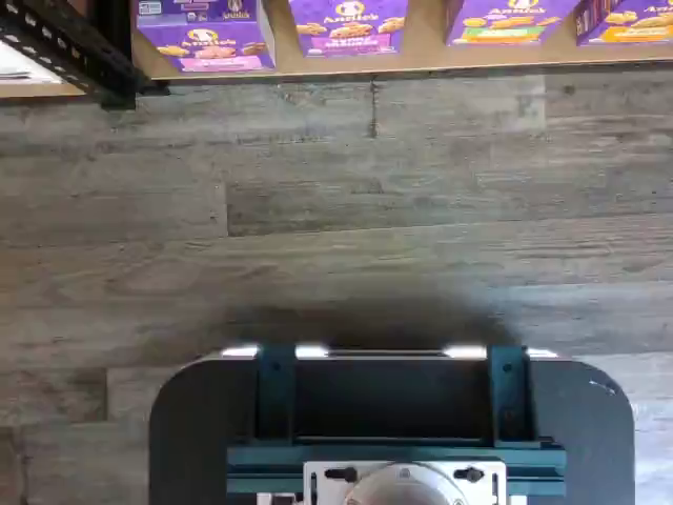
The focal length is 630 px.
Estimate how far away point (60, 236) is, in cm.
100.3
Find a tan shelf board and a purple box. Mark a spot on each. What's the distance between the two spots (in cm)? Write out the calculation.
Tan shelf board: pixel (424, 52), depth ~ 92.4 cm
Purple box: pixel (332, 26), depth ~ 80.7 cm
Difference in the image plane ~ 13.1 cm
Depth difference = 92.4 - 80.7 = 11.7 cm
Straight-line distance = sqrt(difference in the image plane**2 + depth difference**2) = sqrt(13.1**2 + 11.7**2) = 17.6 cm
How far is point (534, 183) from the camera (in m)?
0.99
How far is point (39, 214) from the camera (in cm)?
100.4
